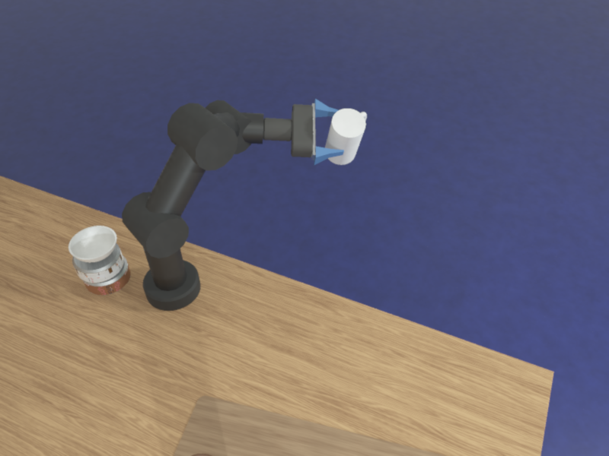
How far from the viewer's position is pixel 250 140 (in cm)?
107.1

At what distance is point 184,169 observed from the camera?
0.851 metres

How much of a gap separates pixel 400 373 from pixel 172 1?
3737 mm

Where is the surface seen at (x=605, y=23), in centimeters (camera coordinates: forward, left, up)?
(364.7, -200.2, 135.9)

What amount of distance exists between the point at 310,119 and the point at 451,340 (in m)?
0.492

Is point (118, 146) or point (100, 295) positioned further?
point (118, 146)

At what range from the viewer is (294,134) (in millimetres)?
1058

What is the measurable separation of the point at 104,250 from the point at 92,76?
2.554m

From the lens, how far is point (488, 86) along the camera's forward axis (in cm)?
310.4

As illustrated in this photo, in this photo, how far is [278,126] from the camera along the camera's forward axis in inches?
41.98

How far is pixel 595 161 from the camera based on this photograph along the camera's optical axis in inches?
103.05

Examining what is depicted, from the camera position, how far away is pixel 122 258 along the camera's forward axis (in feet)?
3.360

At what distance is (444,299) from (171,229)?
4.611 feet

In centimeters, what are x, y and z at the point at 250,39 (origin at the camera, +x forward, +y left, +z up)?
(352.1, 34.5, 121.0)

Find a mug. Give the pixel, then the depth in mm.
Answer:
(345,134), 1036 mm

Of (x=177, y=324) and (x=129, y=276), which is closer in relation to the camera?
(x=177, y=324)

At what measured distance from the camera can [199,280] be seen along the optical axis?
3.392ft

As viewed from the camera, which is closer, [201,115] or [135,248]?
[201,115]
